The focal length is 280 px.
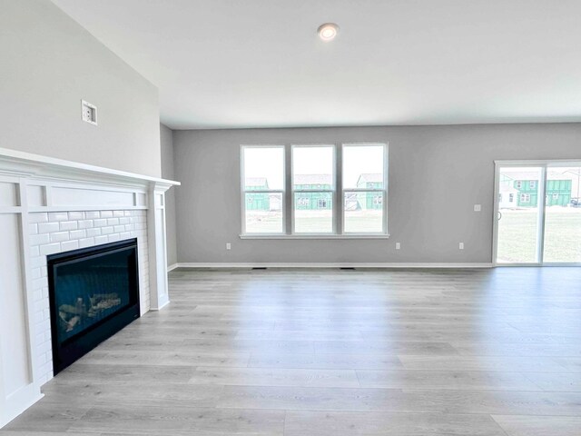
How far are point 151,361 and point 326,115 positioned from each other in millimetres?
3892

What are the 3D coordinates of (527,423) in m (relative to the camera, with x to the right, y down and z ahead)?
(1.25, 1.08, 1.46)

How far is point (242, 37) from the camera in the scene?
2.32 metres

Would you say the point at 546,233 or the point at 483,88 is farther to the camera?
the point at 546,233

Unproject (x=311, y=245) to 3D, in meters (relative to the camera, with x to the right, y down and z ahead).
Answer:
(0.40, 0.52, 5.21)

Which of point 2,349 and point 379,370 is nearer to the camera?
point 2,349

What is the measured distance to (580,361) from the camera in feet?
6.67

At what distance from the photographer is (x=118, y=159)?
2654 mm

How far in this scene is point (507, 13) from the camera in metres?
2.03

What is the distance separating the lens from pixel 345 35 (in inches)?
90.4

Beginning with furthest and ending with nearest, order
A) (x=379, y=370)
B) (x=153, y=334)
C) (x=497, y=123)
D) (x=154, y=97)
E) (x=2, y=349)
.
(x=497, y=123), (x=154, y=97), (x=153, y=334), (x=379, y=370), (x=2, y=349)

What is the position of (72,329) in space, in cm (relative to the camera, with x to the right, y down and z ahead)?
(-167, 85, 212)

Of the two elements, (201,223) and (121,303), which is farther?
(201,223)

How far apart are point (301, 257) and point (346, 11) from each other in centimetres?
393

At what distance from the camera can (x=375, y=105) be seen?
13.0ft

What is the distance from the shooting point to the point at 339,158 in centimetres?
510

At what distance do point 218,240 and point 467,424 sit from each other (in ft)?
14.8

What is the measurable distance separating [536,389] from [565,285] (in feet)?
10.6

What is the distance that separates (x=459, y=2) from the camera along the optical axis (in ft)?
6.34

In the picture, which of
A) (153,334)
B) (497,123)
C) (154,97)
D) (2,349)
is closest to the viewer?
(2,349)

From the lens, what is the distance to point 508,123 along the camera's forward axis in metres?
4.93

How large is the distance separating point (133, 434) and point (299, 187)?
168 inches

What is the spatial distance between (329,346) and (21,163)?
2.36 m
